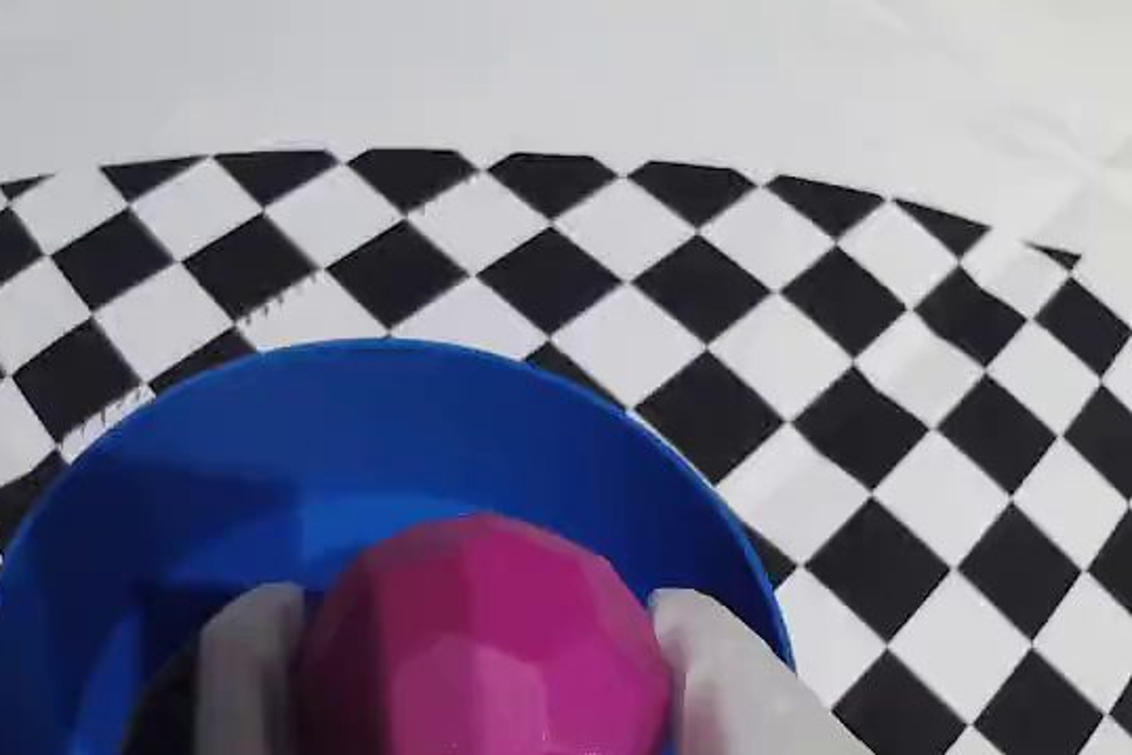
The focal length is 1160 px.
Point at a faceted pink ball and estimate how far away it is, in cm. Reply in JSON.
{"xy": [484, 674], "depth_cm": 9.6}
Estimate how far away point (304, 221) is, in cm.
21.9
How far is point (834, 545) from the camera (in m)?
0.187
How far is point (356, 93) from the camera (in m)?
0.239
